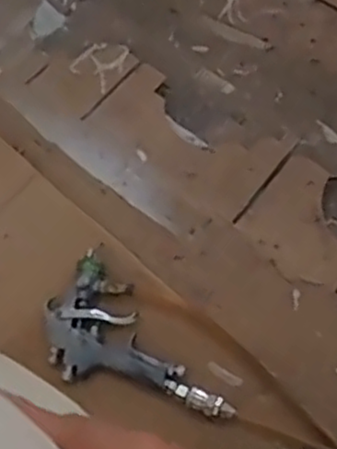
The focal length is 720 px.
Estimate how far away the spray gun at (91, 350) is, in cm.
75.0
